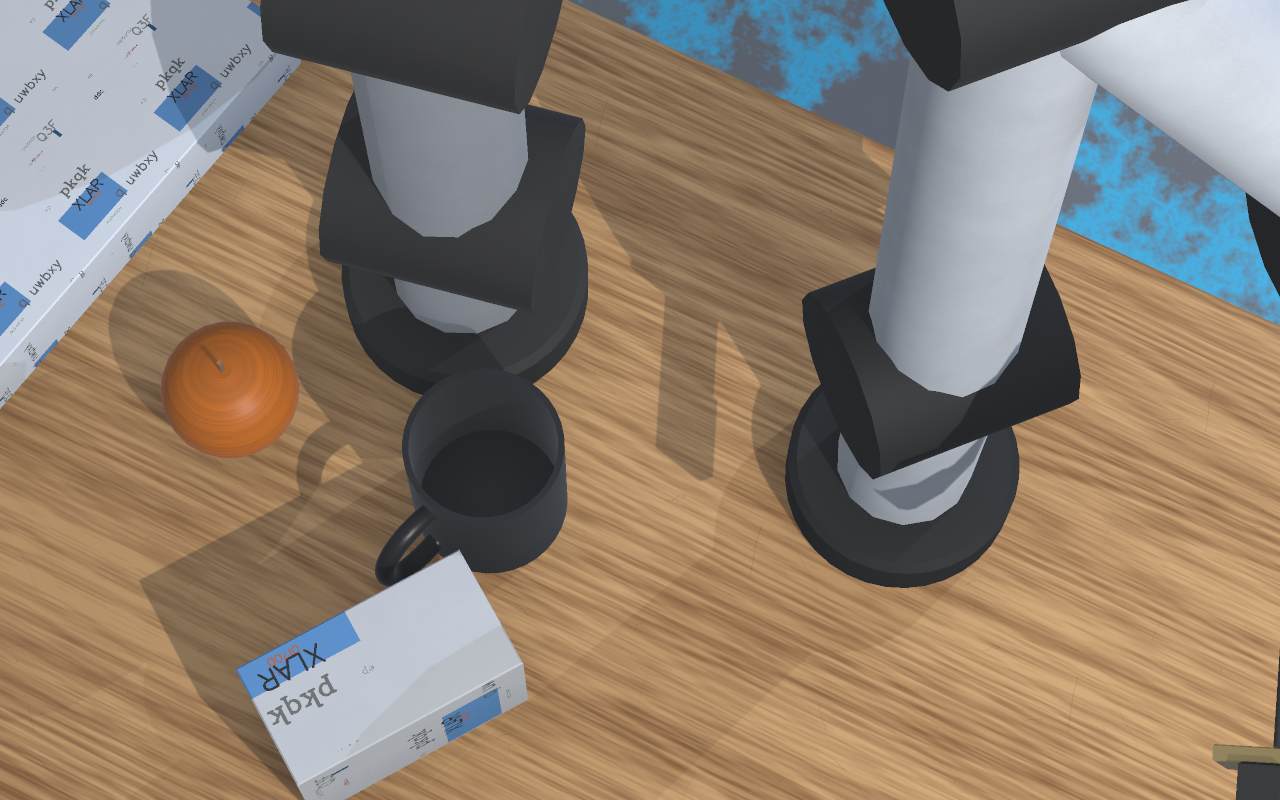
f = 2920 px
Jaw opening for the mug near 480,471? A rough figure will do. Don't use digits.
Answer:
eight centimetres
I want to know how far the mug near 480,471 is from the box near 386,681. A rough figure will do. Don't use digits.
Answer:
fifteen centimetres
